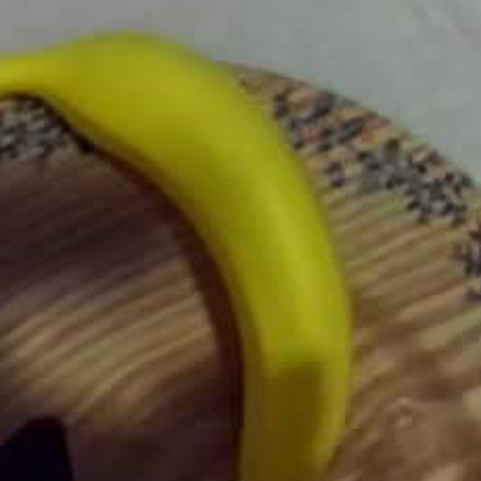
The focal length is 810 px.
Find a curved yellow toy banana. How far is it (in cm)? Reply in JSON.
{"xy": [245, 249], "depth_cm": 21.5}
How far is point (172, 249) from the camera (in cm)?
24.4
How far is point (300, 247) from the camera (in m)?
0.216
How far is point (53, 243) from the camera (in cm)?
23.3
